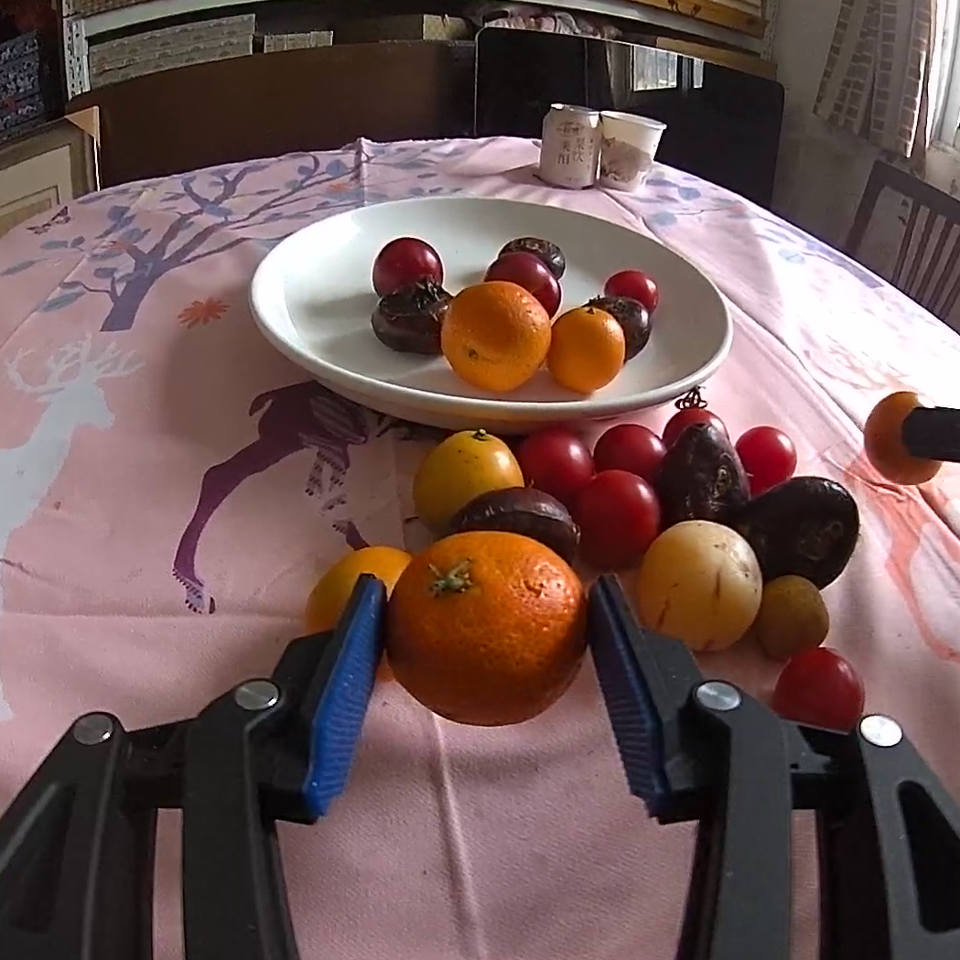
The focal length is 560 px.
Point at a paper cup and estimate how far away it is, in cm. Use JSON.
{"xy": [628, 139], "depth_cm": 53.1}
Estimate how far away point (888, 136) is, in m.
1.010
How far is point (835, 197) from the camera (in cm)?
130.2
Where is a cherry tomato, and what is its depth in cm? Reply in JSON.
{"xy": [821, 693], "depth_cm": 12.7}
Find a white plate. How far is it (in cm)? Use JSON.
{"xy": [312, 300], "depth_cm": 29.4}
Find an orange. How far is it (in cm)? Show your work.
Position in the image: (485, 614)
Opposite edges: (387, 628), (583, 628)
Size in the image = 583 - 387 = 196 px
Actual size ~ 4.0 cm
Distance from the camera = focal length * actual size / size in the image = 560 * 4.0 / 196 = 11.4 cm
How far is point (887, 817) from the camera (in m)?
0.045
